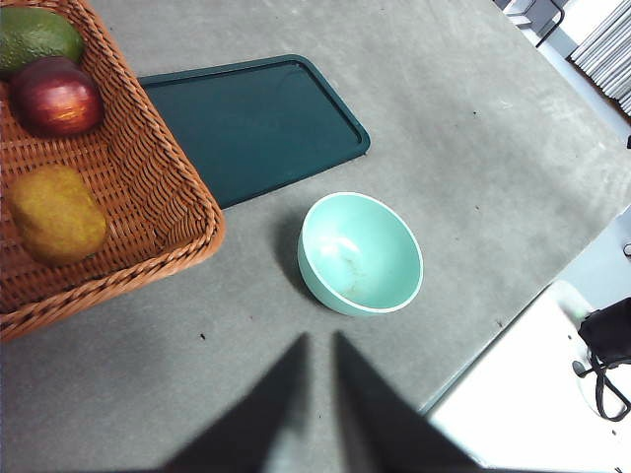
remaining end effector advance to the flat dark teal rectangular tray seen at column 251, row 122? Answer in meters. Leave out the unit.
0.396
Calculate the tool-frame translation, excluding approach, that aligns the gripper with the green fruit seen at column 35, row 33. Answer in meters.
left 0.230, up 0.098
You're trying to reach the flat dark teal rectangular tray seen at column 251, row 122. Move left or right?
left
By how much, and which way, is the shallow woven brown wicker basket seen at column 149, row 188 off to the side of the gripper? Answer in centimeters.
left 14.2
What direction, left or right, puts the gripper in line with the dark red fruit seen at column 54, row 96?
left
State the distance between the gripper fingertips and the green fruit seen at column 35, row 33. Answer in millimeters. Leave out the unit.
378
